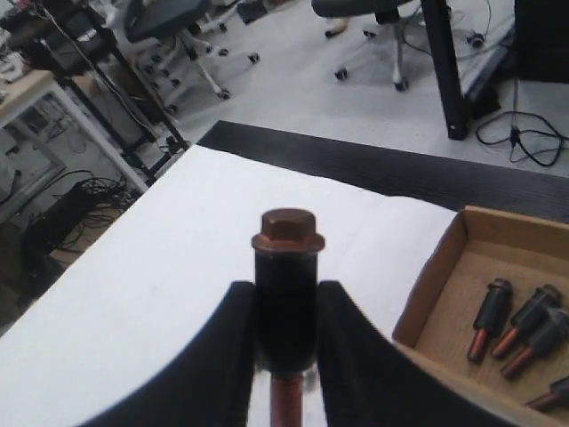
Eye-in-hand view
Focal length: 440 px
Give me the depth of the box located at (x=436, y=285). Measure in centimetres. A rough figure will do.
around 41 centimetres
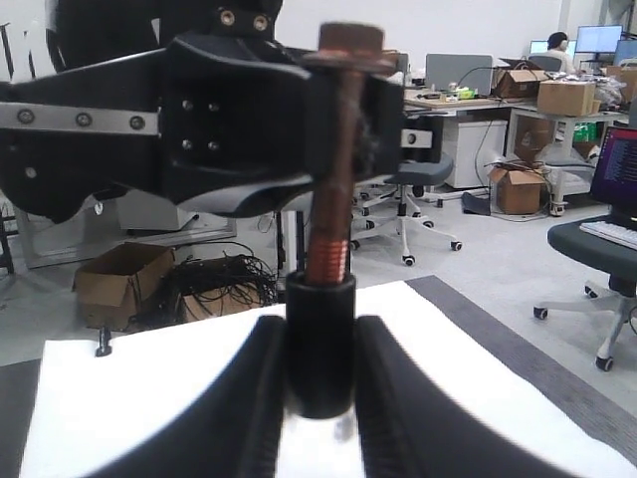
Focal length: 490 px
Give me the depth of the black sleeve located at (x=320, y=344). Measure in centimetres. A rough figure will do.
around 11 centimetres
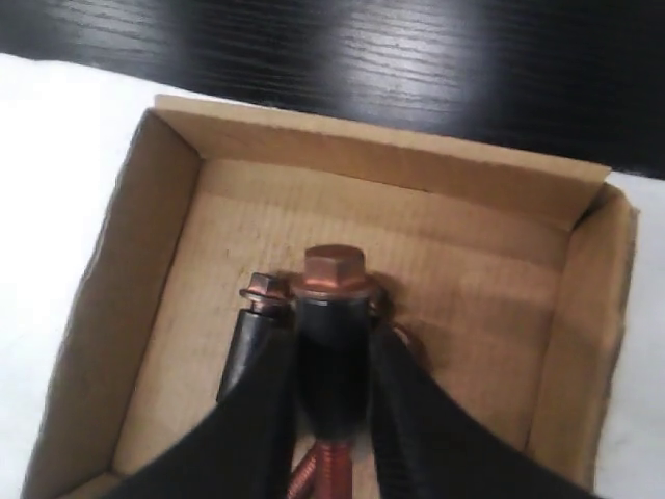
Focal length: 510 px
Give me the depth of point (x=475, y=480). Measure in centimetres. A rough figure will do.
around 6 centimetres
